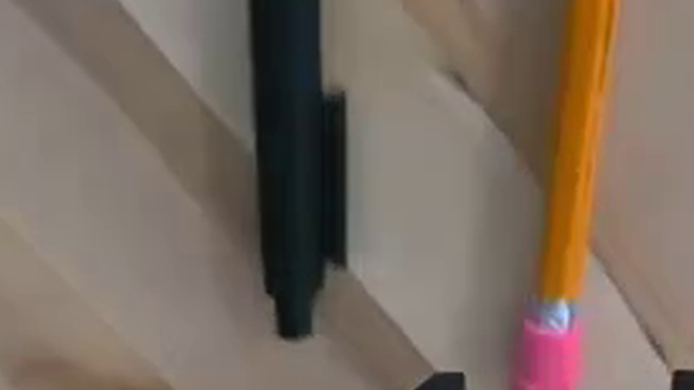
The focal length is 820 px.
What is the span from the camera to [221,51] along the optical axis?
13.1cm

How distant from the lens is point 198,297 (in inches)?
5.91

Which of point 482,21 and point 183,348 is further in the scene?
point 183,348

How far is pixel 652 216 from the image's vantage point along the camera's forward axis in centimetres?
12.7

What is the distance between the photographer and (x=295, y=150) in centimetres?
12.9

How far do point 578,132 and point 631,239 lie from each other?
0.073 feet

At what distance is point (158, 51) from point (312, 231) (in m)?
0.035

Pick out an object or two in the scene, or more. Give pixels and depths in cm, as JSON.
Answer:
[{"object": "black pen", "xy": [290, 62], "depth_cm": 12.4}, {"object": "pencil", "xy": [578, 87], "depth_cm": 11.8}]

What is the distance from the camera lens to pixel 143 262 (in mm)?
149

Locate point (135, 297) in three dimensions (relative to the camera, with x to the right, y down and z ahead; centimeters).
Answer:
(-3.6, 1.8, 15.3)

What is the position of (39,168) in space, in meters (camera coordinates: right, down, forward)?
(-0.049, -0.004, 0.146)

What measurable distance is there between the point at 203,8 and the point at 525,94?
0.161 ft

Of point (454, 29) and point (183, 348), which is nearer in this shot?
point (454, 29)

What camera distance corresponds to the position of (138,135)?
14.0 cm

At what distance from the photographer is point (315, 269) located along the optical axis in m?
0.139

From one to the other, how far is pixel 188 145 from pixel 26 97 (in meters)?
0.026

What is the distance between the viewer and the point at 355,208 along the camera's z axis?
13.7 cm
